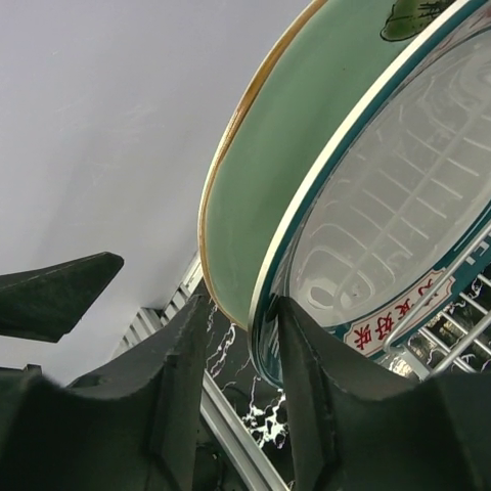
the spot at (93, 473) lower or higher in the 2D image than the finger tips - lower
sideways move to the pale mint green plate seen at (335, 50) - 2.9 centimeters right
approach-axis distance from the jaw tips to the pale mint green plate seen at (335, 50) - 4.3 centimeters
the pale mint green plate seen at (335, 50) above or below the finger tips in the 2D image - above
